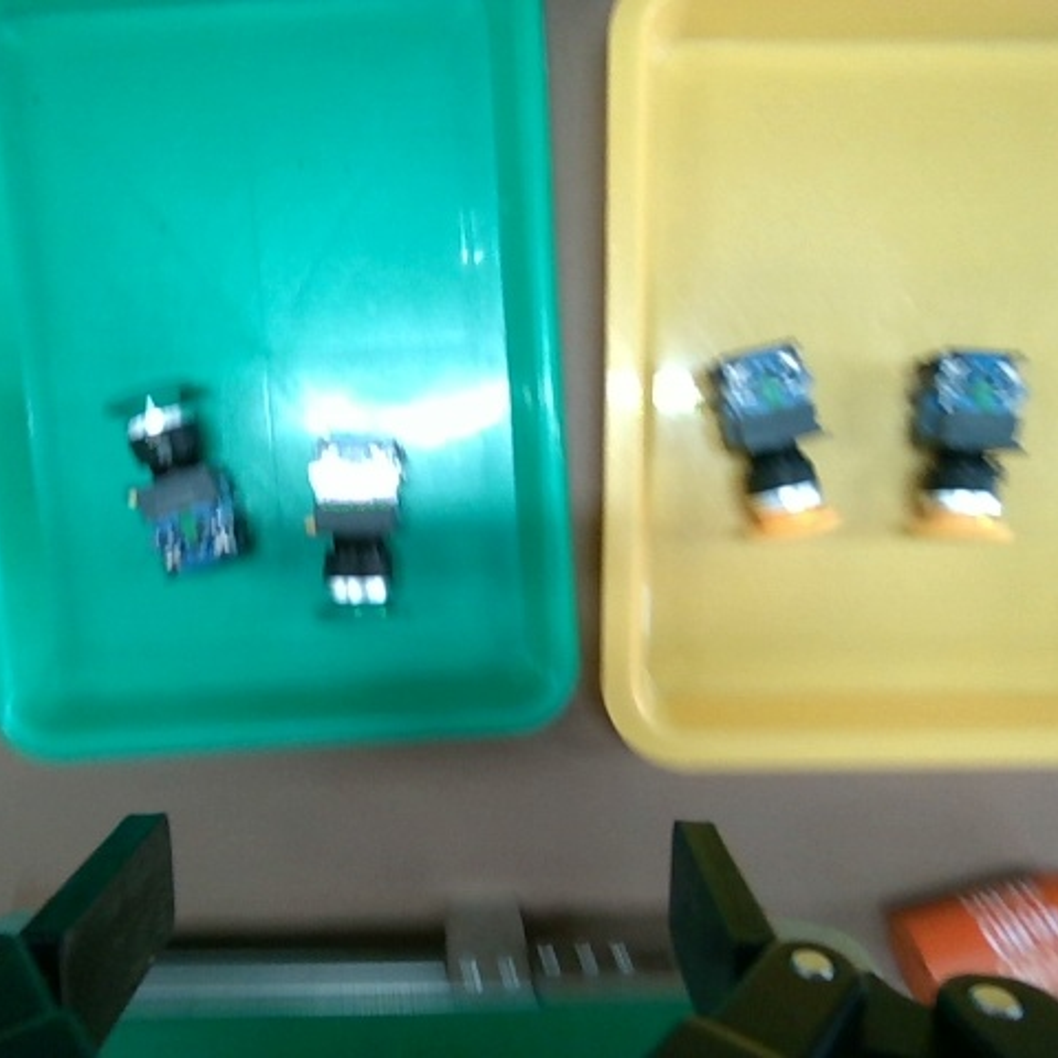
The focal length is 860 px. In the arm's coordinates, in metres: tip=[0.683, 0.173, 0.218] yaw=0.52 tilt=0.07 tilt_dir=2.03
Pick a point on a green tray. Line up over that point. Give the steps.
Green tray: pixel (272, 203)
Where the gripper would land: (455, 643)
Error right in the picture ≈ -0.076 m
Error up in the picture ≈ 0.192 m
Picture right, in the arm's axes = (cos(yaw), sin(yaw)) = (cos(0.52), sin(0.52)) = (0.868, 0.497)
Picture up, in the arm's axes = (-sin(yaw), cos(yaw)) = (-0.497, 0.868)
Move = error right × picture right + error up × picture up = -0.076 × (0.868, 0.497) + 0.192 × (-0.497, 0.868) = (-0.161, 0.129) m
New position = tip + move = (0.683, 0.173) + (-0.161, 0.129) = (0.522, 0.302) m
Distance to move = √((-0.161)² + 0.129²) = 0.206 m
Lined up before moving (within 0.02 m)? 0.206 ≥ 0.02, so no
